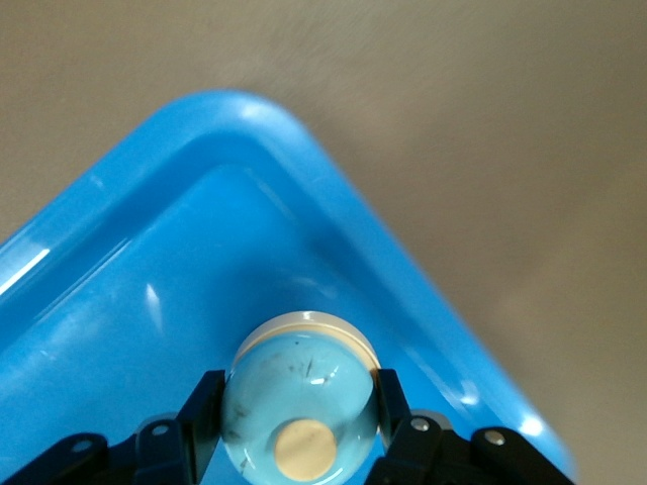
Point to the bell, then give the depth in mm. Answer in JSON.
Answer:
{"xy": [300, 405], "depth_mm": 125}

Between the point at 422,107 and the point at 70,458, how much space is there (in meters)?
0.18

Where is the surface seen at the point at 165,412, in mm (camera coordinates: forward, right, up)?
(175, -72, -76)

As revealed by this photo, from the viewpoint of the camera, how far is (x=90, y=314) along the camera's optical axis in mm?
162

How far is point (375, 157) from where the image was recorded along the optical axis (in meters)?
0.18

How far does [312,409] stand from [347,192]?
0.08 meters

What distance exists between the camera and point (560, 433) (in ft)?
0.74

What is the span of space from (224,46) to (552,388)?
241mm

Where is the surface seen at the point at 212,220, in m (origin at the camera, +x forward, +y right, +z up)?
(0.165, -0.048, 0.010)

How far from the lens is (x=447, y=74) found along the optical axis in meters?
0.18

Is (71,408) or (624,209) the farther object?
(624,209)

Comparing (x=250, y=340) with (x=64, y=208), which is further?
(x=250, y=340)

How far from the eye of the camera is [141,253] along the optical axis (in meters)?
0.16

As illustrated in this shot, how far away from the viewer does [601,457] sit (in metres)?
0.24

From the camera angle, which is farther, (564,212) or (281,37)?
(564,212)

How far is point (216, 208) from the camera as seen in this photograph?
164 mm

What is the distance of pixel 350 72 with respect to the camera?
16.8 centimetres

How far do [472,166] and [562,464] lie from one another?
149 millimetres
